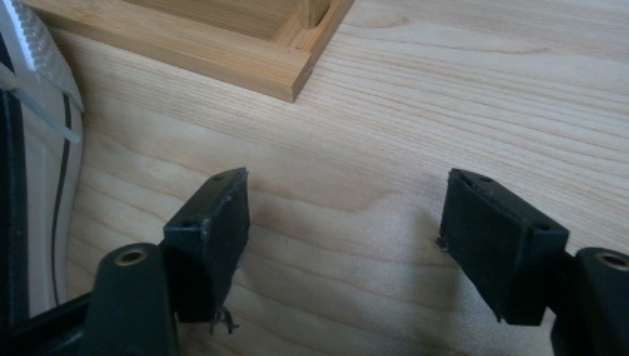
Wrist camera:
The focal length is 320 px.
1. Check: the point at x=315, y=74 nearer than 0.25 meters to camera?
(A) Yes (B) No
A
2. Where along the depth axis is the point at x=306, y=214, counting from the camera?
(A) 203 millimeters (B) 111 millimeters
B
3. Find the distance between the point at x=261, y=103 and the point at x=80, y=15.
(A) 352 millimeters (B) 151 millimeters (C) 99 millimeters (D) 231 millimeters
C
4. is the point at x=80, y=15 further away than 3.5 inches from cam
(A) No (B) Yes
B
